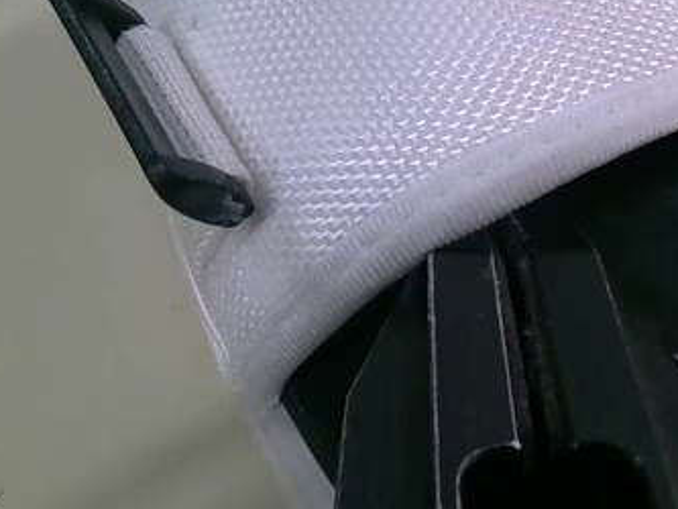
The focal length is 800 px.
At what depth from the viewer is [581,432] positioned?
2.38 inches

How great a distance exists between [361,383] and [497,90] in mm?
36

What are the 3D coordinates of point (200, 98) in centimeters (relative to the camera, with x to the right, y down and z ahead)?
(-1.6, -1.8, 9.3)

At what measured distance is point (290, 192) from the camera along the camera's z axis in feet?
0.301

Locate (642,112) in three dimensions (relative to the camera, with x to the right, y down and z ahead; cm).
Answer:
(3.4, -1.6, 8.5)

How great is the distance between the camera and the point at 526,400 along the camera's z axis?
65 millimetres

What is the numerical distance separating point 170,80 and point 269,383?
0.118ft

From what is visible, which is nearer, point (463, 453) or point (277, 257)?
point (463, 453)

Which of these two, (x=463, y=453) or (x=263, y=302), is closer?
(x=463, y=453)

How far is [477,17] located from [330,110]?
2.0 centimetres

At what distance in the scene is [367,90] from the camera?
0.090m

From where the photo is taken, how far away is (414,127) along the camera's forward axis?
0.087m

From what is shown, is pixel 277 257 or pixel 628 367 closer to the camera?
pixel 628 367

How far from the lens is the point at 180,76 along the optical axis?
92 mm

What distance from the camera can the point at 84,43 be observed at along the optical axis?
0.090 meters

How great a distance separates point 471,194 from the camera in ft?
0.277

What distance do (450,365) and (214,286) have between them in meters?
0.037

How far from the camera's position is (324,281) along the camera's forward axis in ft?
0.291

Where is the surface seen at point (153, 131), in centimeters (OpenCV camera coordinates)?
(-1.9, -1.3, 8.4)

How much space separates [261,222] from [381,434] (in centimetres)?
3.6
